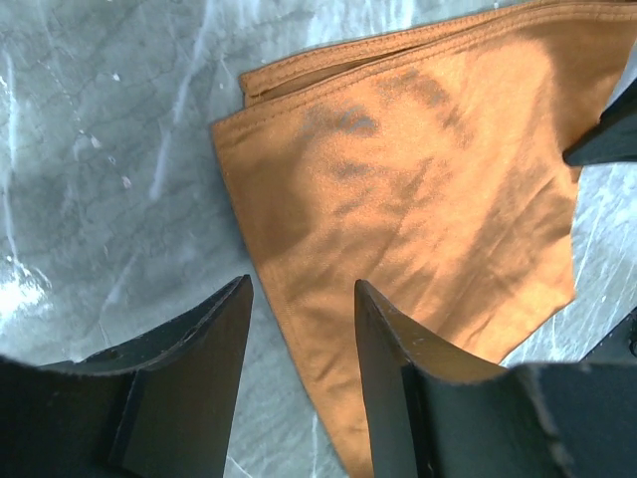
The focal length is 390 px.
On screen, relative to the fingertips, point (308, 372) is lower.
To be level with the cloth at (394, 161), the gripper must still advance 76 mm.
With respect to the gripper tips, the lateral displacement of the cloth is 44 mm to the right.
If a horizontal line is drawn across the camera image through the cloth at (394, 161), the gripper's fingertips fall below it.
